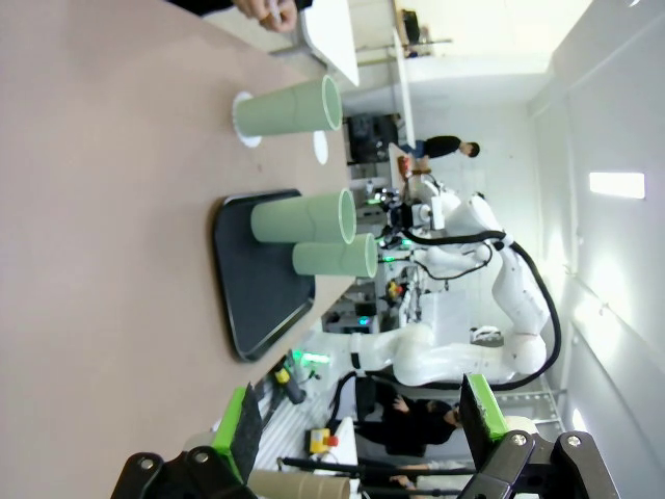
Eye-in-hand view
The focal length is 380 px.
[INFO] the cup at pixel <303, 218> longest dimension: 7 inches
[INFO] the cup at pixel <303, 218> measured width: 3 inches
